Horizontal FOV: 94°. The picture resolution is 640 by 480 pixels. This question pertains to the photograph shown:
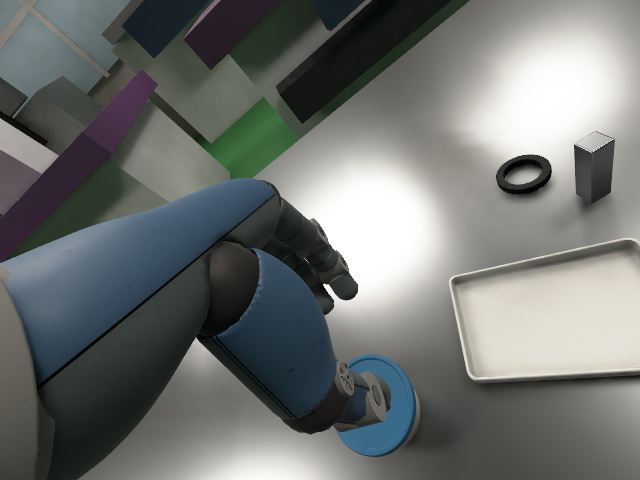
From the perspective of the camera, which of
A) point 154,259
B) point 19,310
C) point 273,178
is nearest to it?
point 19,310

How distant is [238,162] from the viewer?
11.572ft

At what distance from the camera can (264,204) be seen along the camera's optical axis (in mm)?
167

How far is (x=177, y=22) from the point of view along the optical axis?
3426mm

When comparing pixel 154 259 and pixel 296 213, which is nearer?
pixel 154 259

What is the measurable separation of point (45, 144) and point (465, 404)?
5.416 metres

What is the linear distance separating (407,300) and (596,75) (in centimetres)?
45.2

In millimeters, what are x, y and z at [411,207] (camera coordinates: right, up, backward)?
(161, 57, -531)

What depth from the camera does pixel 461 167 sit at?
0.515m

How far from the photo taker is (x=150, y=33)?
343.5 cm

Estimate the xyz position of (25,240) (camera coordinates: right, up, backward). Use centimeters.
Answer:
(-206.8, -0.4, -211.4)

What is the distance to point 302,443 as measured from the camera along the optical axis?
0.414m

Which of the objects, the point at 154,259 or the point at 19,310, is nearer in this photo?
the point at 19,310

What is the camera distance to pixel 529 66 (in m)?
0.552

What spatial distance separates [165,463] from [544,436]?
58.9 centimetres

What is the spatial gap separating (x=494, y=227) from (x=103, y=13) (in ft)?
19.557

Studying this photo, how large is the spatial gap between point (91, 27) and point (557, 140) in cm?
603.5

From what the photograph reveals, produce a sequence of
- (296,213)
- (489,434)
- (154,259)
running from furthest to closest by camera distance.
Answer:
1. (489,434)
2. (296,213)
3. (154,259)

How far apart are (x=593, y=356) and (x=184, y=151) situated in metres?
3.129

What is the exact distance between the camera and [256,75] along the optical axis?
5.987 feet

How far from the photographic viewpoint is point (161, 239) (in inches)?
3.76

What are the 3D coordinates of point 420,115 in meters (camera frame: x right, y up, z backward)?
(0.220, 0.273, -0.659)

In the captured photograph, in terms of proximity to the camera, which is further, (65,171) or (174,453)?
(65,171)
